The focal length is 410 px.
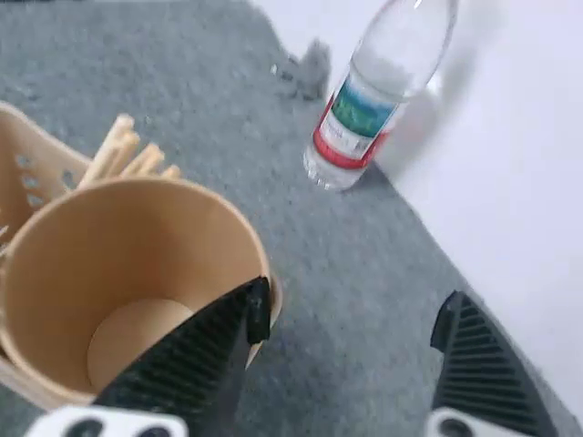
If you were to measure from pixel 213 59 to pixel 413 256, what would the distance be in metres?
0.31

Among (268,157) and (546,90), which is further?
(268,157)

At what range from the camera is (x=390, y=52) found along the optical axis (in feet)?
0.99

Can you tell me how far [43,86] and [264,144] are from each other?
0.21 m

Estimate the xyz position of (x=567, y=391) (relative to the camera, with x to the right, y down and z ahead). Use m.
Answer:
(0.238, 0.153, 0.364)

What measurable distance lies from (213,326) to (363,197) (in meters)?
0.34

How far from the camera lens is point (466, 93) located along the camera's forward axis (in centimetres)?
35.3

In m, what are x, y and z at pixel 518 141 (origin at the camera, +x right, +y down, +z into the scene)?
(0.175, -0.062, 0.331)

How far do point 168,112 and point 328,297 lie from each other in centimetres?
23.5

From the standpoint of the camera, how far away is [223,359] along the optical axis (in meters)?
0.09

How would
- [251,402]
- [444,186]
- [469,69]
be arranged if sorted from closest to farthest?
1. [251,402]
2. [469,69]
3. [444,186]

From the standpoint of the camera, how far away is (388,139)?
1.424ft

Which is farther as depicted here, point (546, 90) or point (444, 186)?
point (444, 186)

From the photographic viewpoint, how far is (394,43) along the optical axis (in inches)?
11.75

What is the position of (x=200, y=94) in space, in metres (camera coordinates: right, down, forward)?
(-0.104, -0.130, 0.430)

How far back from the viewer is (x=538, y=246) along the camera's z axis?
345 mm

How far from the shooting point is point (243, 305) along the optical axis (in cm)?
11.3

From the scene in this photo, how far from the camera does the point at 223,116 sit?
1.387 ft

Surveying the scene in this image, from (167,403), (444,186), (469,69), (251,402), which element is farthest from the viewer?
(444,186)

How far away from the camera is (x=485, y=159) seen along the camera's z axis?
0.36 m

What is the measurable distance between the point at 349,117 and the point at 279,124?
123 mm

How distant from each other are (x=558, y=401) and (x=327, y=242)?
0.25m

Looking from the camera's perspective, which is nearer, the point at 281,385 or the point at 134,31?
the point at 281,385
